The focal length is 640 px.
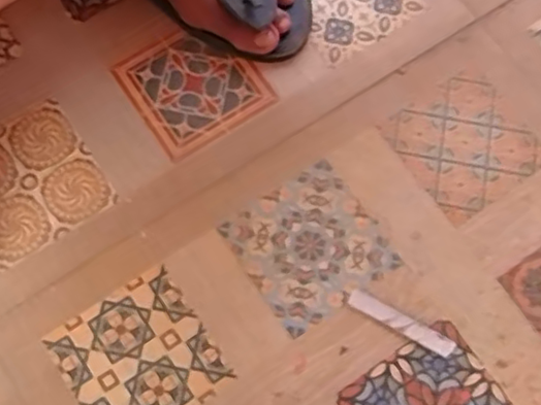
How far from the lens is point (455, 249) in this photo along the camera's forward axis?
0.53 meters

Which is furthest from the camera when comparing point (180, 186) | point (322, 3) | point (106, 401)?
point (322, 3)

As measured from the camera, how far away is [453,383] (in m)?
0.49

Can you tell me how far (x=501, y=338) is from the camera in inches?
19.75

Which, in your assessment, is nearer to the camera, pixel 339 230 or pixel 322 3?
pixel 339 230

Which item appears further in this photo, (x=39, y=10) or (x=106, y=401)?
(x=39, y=10)

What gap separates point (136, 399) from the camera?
48.3 centimetres

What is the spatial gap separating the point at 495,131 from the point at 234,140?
22.4 cm

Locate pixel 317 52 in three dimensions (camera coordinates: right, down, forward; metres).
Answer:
(0.042, -0.134, 0.577)

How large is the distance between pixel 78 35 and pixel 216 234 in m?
0.22

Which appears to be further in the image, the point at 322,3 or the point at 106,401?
the point at 322,3

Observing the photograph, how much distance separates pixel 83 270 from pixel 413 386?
0.28 metres

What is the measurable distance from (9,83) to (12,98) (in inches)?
0.59

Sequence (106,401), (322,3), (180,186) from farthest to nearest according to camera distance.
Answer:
(322,3)
(180,186)
(106,401)

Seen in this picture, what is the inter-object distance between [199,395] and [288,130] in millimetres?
233

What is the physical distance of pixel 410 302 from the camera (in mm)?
510

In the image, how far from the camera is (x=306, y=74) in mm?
572

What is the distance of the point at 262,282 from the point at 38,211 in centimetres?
19.3

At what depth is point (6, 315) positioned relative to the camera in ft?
1.63

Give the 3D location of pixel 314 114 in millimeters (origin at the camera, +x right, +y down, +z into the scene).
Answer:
(38, -76, 562)

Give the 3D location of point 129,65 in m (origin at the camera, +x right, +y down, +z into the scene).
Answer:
(-0.124, -0.121, 0.570)

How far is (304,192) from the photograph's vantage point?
53.8 cm

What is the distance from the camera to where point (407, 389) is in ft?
1.61
